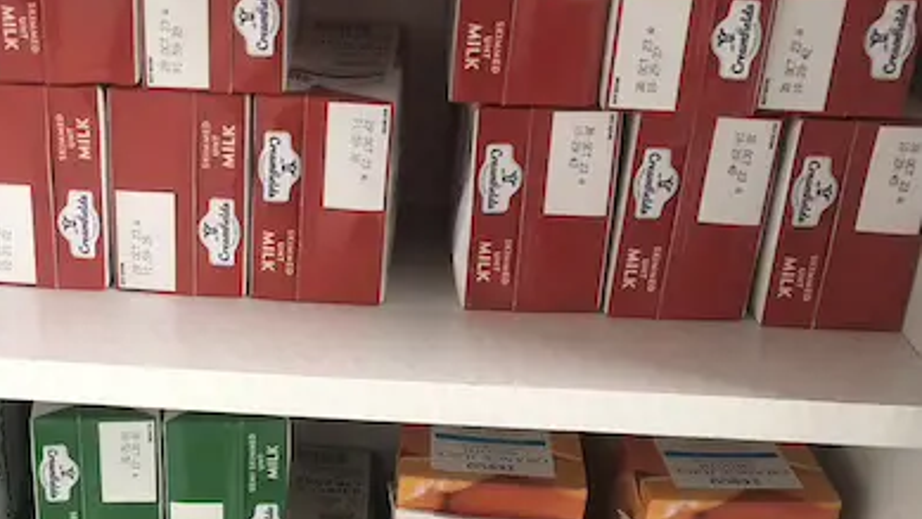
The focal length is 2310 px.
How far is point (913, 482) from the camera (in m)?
1.02
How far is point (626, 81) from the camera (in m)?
0.99
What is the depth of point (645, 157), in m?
1.00
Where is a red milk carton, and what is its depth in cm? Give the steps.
Pixel: (328, 169)
Edges: (311, 299), (349, 24)
Apparent size = sqrt((349 - 311)^2 + (299 - 24)^2) = 278 px
Real size ≈ 12.3 cm
Distance from the camera = focal length * real size / apparent size = 2310 * 12.3 / 278 = 102.2 cm
